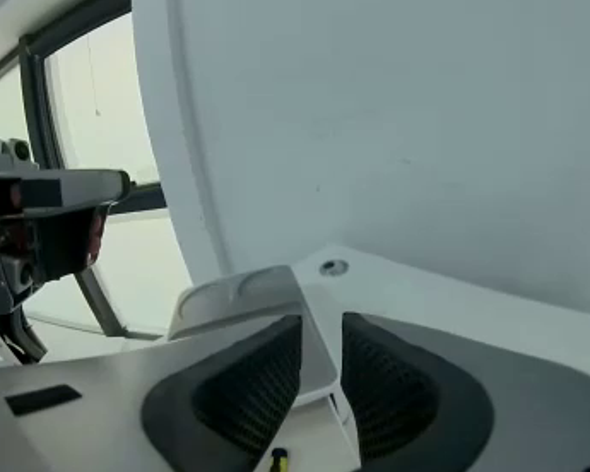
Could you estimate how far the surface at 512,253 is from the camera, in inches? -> I'd say 25.4 in.
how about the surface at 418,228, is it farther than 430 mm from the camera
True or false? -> true
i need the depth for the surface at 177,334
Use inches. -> It's about 13.8 in away.
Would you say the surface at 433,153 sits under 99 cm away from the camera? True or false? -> true
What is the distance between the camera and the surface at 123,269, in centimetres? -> Roughly 127.3 cm.
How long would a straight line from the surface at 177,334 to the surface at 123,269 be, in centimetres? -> approx 117.8 cm
